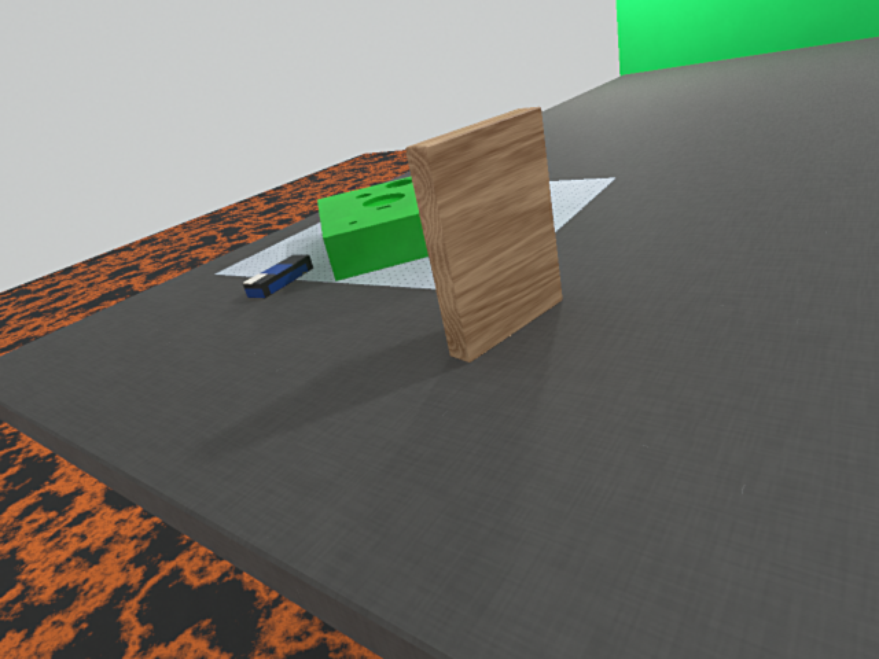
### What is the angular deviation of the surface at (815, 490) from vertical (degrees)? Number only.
90

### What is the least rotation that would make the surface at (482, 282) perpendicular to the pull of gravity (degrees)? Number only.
90

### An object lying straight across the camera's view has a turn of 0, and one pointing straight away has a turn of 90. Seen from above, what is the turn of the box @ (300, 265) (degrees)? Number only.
61

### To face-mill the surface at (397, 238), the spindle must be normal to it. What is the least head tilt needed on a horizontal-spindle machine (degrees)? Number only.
0

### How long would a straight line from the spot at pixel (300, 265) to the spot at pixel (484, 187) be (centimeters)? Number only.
31.7

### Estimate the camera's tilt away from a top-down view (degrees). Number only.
64

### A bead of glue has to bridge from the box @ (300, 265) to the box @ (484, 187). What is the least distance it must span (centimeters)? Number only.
26.5

